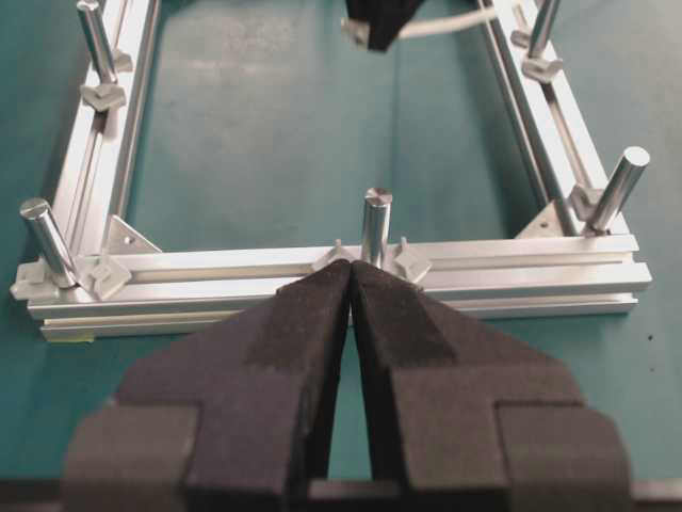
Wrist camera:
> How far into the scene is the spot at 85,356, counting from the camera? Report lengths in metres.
approximately 0.335 metres
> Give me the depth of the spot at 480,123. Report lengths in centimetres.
approximately 44.6 centimetres
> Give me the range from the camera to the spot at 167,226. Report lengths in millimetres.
approximately 387 millimetres
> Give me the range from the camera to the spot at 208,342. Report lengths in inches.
approximately 3.7 inches
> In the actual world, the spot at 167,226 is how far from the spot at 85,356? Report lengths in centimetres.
approximately 8.9 centimetres
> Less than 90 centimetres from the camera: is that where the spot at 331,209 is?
yep
